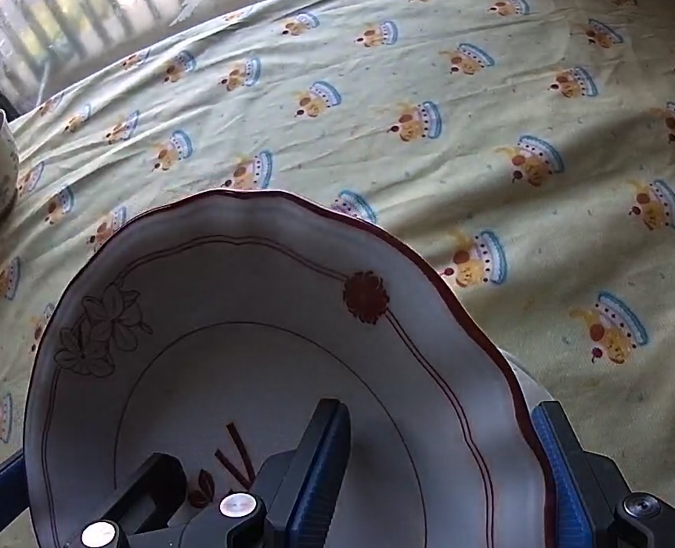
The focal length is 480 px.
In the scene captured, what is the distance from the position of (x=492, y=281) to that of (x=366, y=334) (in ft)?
0.44

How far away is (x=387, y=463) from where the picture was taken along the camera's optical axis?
0.384ft

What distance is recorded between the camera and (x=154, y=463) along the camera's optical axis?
5.00 inches

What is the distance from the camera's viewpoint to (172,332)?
14.5 cm

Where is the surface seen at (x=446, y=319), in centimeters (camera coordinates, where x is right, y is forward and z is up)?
(2.5, 10.8, -1.1)

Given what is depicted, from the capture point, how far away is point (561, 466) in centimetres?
8.5

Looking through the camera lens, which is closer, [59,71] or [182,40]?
[182,40]

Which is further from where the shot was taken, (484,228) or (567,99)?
(567,99)

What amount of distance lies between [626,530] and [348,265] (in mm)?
88

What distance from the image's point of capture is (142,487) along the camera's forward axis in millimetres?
118

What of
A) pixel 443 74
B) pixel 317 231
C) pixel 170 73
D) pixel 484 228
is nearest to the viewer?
pixel 317 231

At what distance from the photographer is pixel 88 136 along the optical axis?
15.39 inches

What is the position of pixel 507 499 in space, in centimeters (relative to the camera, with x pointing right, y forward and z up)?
(3.5, 9.1, -4.9)

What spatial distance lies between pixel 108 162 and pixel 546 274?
33.6cm

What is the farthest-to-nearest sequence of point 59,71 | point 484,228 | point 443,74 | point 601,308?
point 59,71
point 443,74
point 484,228
point 601,308

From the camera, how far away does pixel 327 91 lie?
0.34 metres

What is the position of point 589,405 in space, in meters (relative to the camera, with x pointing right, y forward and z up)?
(0.116, 0.198, -0.062)

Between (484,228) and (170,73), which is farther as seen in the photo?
(170,73)

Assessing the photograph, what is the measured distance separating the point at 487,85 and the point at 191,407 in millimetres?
277

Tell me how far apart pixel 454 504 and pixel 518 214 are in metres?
0.19

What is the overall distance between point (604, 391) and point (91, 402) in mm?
218

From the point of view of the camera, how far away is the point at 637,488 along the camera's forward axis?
17.4 centimetres

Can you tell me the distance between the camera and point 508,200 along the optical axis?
0.842 ft
